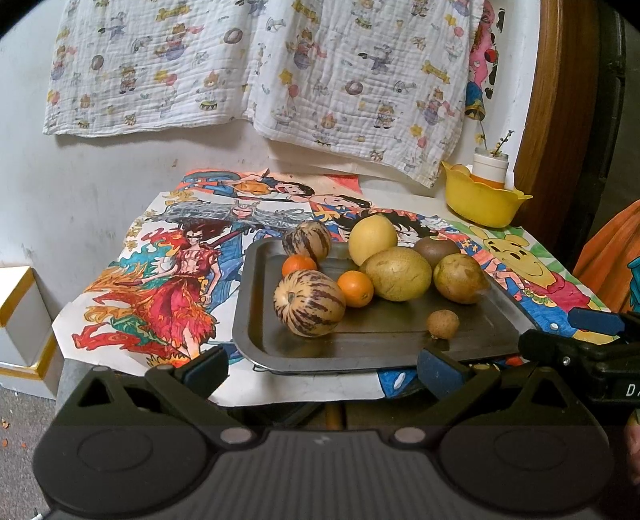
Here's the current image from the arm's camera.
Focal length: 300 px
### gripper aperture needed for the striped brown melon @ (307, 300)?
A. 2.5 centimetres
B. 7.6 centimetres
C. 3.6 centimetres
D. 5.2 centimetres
D

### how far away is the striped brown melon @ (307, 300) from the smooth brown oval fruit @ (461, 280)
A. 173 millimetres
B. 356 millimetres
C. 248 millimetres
A

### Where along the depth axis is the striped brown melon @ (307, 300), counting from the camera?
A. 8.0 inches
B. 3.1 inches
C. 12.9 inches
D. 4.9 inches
A

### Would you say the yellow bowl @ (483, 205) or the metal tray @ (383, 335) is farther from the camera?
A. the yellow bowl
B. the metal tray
A

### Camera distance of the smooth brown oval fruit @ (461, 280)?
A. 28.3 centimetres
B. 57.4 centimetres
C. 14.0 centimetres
A

